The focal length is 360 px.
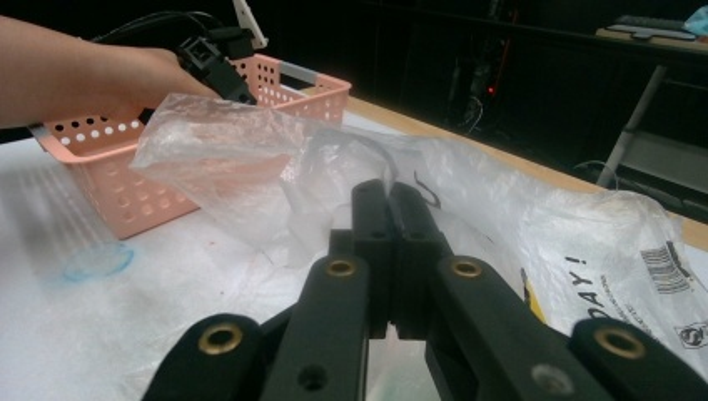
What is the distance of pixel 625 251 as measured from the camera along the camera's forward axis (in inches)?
10.94

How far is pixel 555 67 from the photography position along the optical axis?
158.8cm

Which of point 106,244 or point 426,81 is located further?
point 426,81

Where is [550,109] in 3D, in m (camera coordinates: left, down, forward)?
(-0.897, -0.414, 1.647)

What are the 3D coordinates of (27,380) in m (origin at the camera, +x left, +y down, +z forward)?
(0.186, 0.103, 0.207)

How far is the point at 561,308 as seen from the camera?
0.252m

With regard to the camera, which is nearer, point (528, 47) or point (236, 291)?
point (236, 291)

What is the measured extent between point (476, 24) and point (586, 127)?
817 millimetres

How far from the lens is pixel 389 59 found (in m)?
1.494

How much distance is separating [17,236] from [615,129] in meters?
1.754

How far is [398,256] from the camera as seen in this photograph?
0.082m

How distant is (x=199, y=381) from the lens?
4.8 centimetres

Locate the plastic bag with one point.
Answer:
(251,157)

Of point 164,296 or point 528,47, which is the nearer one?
point 164,296

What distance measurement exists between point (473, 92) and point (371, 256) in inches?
78.20

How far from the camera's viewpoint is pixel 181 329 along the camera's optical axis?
0.237 metres

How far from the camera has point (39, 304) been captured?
9.85 inches

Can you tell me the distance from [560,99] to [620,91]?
0.806 ft
